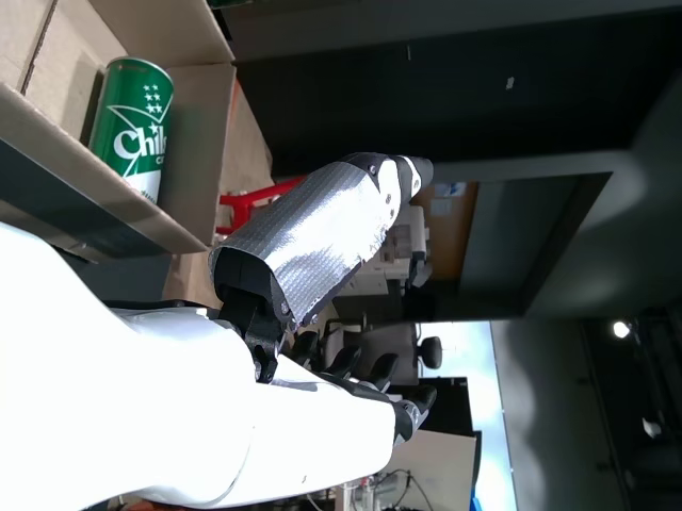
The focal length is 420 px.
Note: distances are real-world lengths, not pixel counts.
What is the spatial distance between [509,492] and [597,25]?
4491mm

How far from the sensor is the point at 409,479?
148.8cm

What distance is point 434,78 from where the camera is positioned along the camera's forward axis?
2407mm

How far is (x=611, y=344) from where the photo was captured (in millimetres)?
4707

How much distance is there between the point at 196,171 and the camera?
13.30 inches

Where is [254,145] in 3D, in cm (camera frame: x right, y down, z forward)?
(-58.5, -73.4, 274.6)

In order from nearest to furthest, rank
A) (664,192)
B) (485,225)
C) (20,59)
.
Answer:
(20,59)
(664,192)
(485,225)

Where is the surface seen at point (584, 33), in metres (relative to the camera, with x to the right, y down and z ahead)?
(1.227, -1.142, 2.116)

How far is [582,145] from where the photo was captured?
274.5 cm

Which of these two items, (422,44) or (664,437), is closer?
(422,44)

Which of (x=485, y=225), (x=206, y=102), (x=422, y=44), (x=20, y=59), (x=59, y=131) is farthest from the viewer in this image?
(x=485, y=225)

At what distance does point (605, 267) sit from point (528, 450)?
2.19 meters

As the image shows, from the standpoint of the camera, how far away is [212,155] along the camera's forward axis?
342 mm

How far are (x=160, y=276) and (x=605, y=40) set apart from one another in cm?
258.3

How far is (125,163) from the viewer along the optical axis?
289mm

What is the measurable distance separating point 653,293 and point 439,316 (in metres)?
2.24

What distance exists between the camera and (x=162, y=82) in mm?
321

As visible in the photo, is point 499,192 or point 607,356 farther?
point 607,356

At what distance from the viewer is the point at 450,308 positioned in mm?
5133

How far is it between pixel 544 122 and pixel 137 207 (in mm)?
2904

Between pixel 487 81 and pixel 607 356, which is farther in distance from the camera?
pixel 607 356

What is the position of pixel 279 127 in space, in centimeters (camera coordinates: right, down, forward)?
(-44.0, -89.7, 289.0)

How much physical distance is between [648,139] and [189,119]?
311.1 cm
